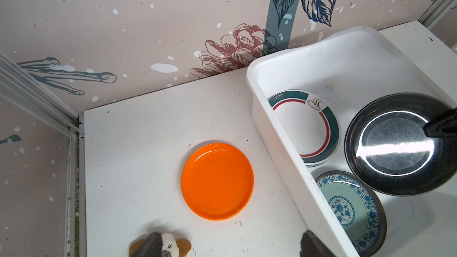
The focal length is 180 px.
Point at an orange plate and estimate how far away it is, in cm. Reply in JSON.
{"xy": [218, 173], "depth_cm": 39.8}
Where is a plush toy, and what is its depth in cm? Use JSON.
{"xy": [176, 247], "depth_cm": 32.0}
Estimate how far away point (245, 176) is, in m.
0.39
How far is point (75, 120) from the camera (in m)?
0.48
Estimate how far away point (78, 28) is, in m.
0.34
